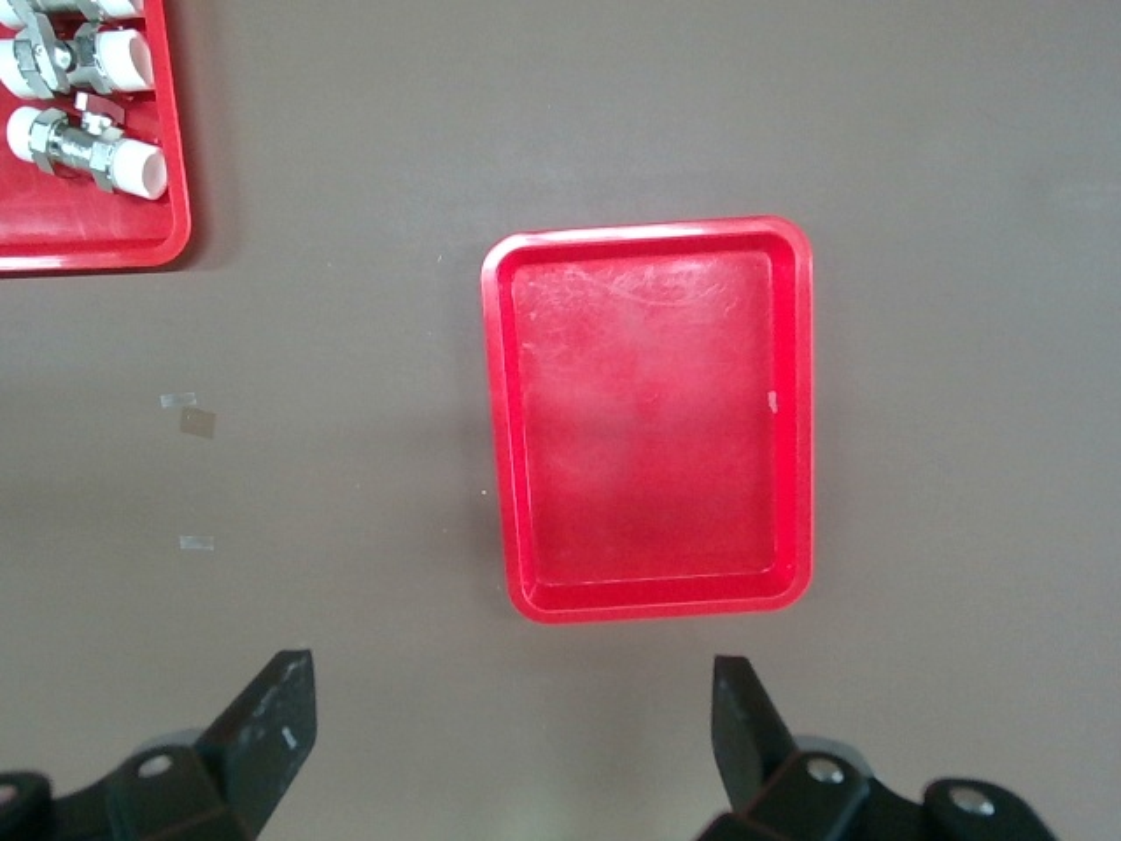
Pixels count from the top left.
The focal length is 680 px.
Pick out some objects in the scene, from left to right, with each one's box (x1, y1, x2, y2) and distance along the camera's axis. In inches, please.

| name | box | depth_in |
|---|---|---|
| red plastic tray | [0, 0, 191, 273] | 22.0 |
| metal pipe valve | [0, 0, 154, 100] | 19.6 |
| metal pipe valve | [7, 93, 168, 200] | 20.0 |
| red plastic tray | [482, 217, 813, 622] | 23.0 |

